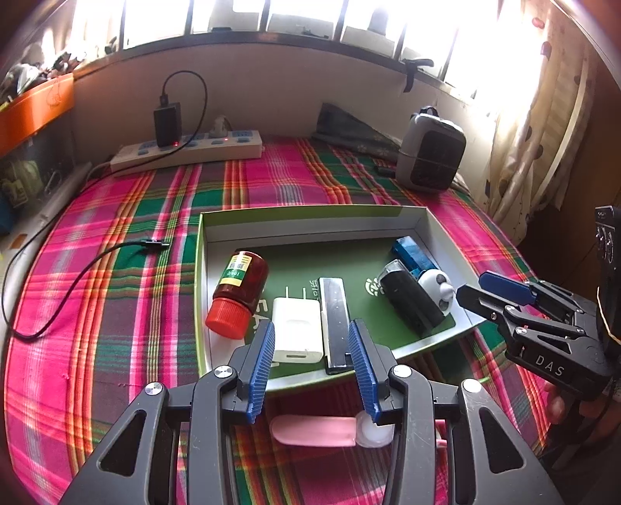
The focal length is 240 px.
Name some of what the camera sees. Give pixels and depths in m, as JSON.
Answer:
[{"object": "white charger", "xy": [297, 330], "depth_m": 0.146}, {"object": "black bar", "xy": [335, 323], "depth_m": 0.166}, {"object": "plaid cloth", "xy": [117, 311], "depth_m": 0.145}, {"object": "pink stick", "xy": [314, 429], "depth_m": 0.105}, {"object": "tray", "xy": [199, 295], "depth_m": 0.142}]

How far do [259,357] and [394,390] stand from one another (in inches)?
2.09

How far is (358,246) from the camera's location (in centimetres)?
23.7

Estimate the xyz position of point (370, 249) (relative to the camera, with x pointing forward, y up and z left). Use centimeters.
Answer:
(23.7, 1.5, -6.1)

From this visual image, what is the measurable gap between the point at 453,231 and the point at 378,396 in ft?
1.040

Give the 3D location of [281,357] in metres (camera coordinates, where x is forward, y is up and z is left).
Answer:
(0.140, -0.058, 0.017)

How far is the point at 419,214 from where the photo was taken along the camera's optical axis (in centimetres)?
25.5

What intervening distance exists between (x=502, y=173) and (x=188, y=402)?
0.688 meters

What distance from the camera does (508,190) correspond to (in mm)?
419

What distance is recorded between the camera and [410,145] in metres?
0.311

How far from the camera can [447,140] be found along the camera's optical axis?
0.292 meters

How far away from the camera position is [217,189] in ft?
0.875

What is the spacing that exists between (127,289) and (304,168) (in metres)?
0.288

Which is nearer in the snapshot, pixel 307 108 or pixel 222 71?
pixel 222 71

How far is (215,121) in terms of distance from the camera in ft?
1.048

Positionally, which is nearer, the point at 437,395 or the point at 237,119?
the point at 437,395

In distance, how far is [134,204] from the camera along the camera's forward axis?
230mm

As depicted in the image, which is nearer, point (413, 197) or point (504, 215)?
point (413, 197)
